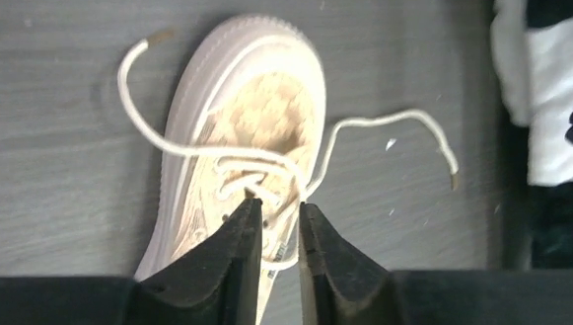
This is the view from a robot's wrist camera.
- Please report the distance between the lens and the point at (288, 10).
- 0.295 meters
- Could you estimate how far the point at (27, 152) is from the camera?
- 0.233 meters
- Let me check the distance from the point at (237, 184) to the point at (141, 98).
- 0.080 meters
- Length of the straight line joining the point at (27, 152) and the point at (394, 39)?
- 0.276 meters
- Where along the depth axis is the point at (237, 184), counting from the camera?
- 0.244 meters
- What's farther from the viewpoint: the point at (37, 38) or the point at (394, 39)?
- The point at (394, 39)
